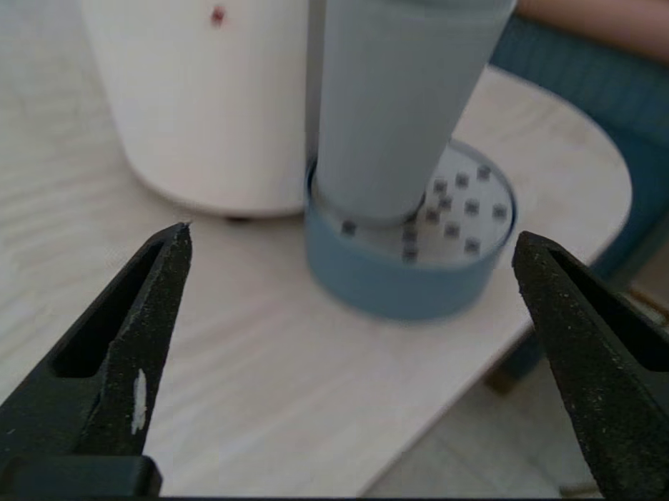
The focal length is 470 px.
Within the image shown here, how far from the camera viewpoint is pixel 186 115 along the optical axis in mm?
245

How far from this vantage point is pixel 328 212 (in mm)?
259

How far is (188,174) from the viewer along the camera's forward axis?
0.28m

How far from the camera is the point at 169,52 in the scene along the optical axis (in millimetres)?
219

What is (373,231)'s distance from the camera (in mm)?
253

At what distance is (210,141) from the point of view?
0.26 meters

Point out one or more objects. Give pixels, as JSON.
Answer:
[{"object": "round blue perforated drip tray", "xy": [397, 287]}, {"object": "grey-blue cup", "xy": [397, 103]}]

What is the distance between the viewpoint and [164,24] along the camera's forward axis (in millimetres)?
208
